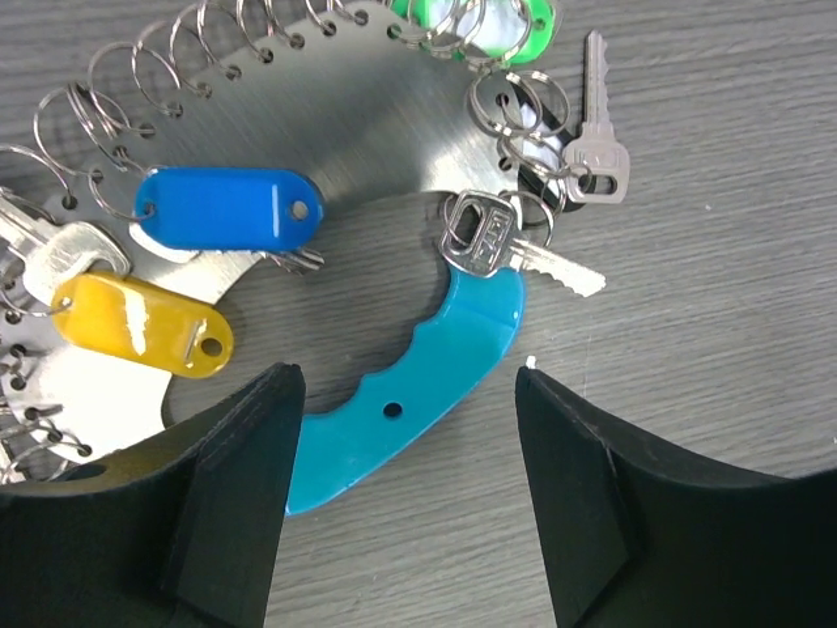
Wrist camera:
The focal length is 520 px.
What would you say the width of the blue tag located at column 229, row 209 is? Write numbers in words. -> two centimetres
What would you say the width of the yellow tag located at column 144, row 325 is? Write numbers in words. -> two centimetres
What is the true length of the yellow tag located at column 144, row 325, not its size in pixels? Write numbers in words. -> five centimetres
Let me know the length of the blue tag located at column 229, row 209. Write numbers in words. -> five centimetres
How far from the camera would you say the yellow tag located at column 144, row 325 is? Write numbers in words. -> fourteen centimetres
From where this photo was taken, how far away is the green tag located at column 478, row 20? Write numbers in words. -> fifteen centimetres
